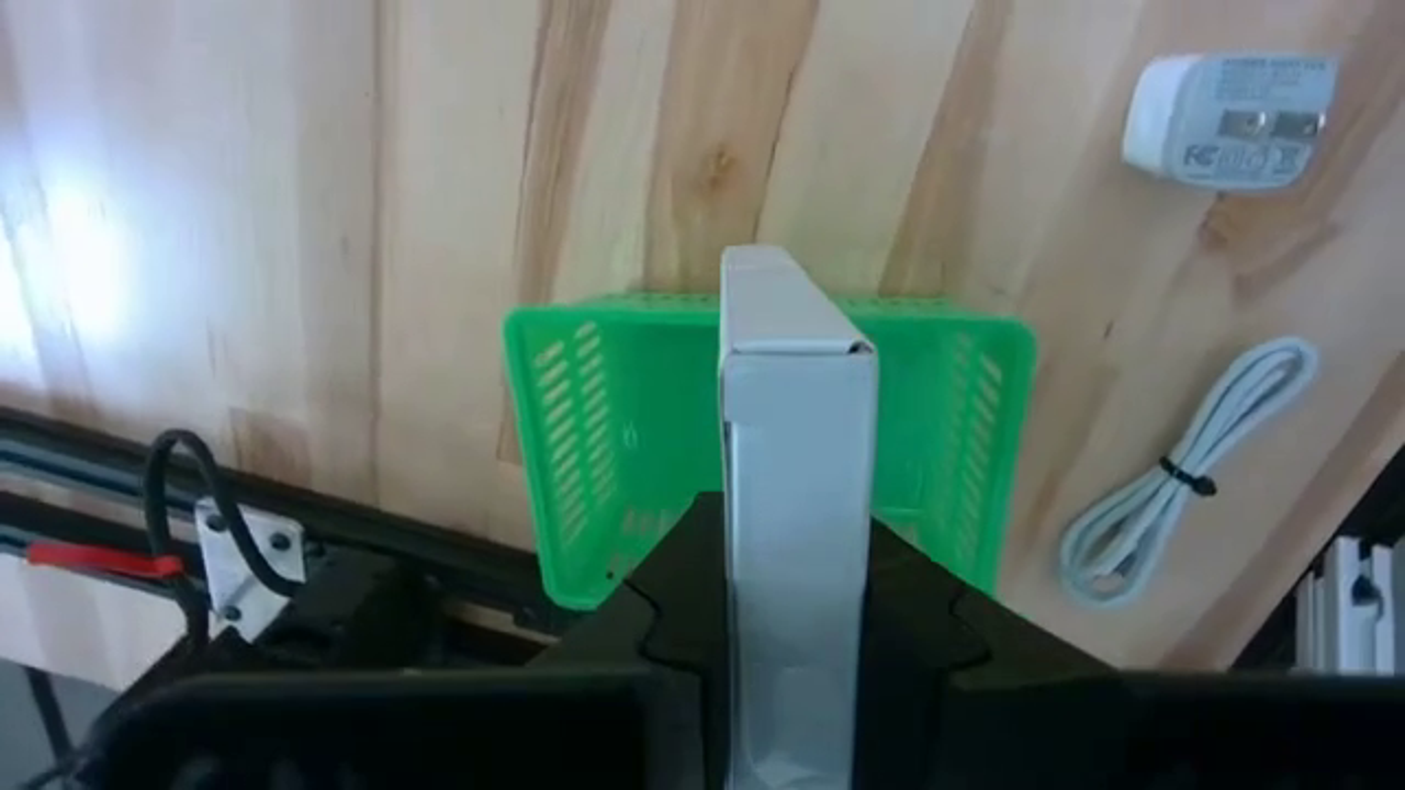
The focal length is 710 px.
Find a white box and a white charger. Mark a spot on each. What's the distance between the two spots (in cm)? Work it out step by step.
White box: at (797, 354), depth ~ 6.8 cm
White charger: at (1226, 117), depth ~ 18.4 cm
Offset in the image plane ~ 14.5 cm
Depth offset = 18.4 - 6.8 = 11.6 cm
Distance = sqrt(offset in the image plane**2 + depth offset**2) = sqrt(14.5**2 + 11.6**2) = 18.6 cm
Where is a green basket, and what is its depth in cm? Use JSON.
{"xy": [611, 358], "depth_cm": 27.1}
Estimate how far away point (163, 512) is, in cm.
30.3
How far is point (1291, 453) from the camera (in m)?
0.257
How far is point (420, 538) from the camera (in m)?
0.324
